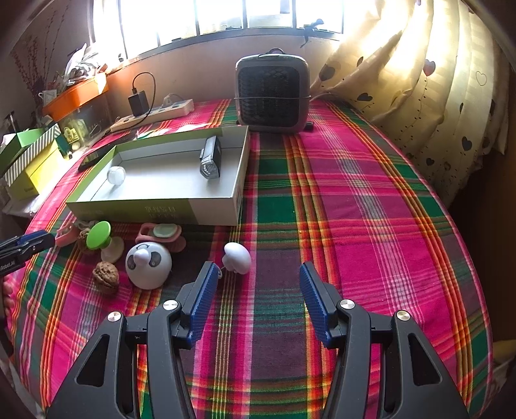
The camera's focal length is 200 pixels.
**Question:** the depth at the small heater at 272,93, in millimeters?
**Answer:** It's about 252 mm away.

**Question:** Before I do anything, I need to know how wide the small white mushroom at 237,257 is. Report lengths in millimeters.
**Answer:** Probably around 20 mm.

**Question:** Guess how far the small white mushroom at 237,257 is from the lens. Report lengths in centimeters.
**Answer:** 13.6 cm, roughly.

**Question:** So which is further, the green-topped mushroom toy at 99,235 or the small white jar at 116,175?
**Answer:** It's the small white jar.

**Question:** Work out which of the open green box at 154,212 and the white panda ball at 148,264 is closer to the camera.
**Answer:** The white panda ball is closest.

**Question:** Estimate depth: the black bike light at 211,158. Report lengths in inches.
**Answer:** Maybe 8.3 in.

